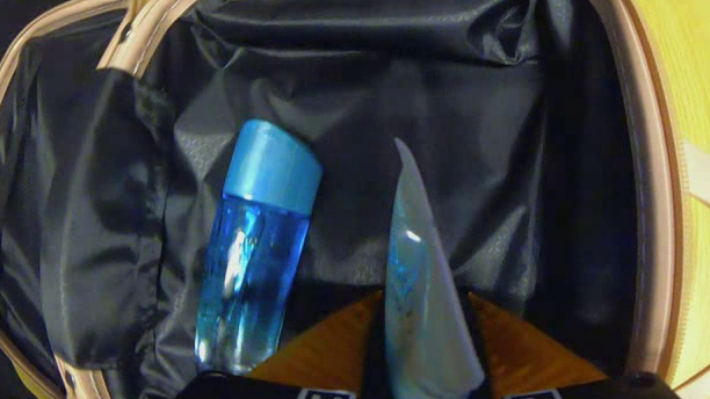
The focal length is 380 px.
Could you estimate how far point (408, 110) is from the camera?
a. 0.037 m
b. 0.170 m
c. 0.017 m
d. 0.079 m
b. 0.170 m

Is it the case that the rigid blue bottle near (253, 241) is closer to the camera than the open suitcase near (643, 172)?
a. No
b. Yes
a. No

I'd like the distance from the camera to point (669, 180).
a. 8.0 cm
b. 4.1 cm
a. 8.0 cm

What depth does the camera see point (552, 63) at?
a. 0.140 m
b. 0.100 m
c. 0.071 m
a. 0.140 m

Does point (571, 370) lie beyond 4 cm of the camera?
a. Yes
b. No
a. Yes

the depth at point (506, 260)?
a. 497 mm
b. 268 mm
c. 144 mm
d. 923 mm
c. 144 mm

